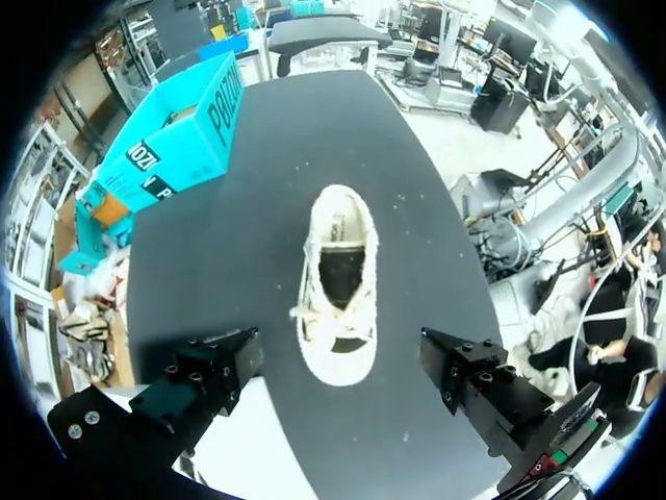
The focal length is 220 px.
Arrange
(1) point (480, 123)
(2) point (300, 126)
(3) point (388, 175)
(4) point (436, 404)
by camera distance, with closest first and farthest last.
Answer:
1. (4) point (436, 404)
2. (3) point (388, 175)
3. (2) point (300, 126)
4. (1) point (480, 123)

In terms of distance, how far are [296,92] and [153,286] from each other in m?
0.583

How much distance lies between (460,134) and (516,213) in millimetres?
1066

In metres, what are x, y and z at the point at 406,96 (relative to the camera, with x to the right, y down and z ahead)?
(0.636, -1.498, 1.602)

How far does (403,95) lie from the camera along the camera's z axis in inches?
63.18

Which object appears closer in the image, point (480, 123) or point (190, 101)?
point (190, 101)

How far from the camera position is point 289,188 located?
0.360 meters

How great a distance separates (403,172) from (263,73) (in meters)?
2.159

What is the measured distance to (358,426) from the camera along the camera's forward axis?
0.240 metres

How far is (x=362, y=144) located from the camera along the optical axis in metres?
0.407

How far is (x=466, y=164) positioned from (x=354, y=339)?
5.781ft

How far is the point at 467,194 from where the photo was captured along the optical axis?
3.061 ft

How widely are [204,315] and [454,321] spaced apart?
0.384 meters

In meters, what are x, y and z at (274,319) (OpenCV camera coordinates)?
(-0.090, 0.088, 0.288)

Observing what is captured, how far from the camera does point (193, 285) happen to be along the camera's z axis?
295 mm

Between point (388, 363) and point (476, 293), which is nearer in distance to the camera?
point (388, 363)

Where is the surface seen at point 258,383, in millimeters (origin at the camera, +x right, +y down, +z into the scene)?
(-111, 178, 254)

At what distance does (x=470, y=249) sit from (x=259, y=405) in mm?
421

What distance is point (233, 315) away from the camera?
0.286m

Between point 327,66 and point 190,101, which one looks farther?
point 327,66

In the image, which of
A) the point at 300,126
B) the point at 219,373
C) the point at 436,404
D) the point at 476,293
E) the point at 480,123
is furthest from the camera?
the point at 480,123

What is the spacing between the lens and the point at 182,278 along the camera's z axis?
29.8 centimetres

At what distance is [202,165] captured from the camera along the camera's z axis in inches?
12.82
